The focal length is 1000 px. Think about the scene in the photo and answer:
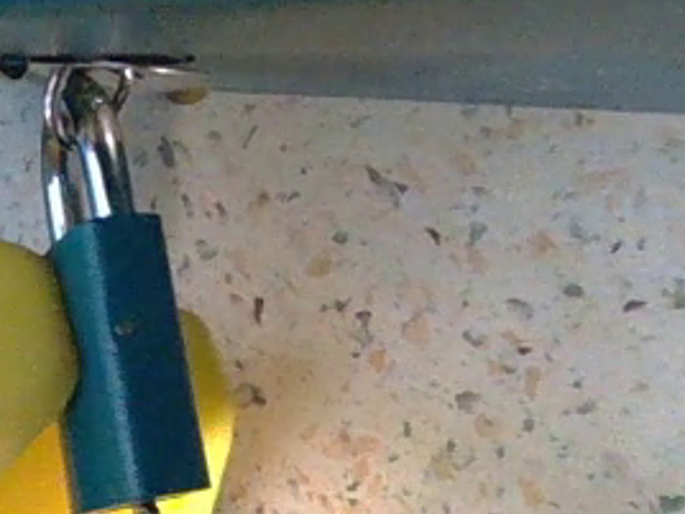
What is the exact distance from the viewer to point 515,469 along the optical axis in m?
0.112

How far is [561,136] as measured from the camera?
10.9 centimetres

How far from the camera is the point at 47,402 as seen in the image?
3.17 inches

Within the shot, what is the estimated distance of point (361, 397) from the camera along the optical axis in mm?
125

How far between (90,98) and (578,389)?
5.7 cm

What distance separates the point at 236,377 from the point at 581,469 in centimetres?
5.0

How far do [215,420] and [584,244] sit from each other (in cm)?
4.2

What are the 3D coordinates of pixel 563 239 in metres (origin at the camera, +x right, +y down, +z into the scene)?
(0.022, -0.002, 0.109)

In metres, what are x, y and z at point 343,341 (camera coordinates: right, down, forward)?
(0.000, 0.011, 0.127)

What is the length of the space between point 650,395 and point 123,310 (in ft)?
0.173

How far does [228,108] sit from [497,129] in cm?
4.2

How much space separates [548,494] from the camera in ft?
0.360

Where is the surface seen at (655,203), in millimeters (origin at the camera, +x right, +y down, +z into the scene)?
(30, -5, 103)

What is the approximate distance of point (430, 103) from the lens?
0.119 m

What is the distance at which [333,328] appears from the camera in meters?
0.128

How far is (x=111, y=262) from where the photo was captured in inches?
3.25

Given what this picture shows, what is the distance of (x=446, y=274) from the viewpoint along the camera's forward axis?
11.8 cm
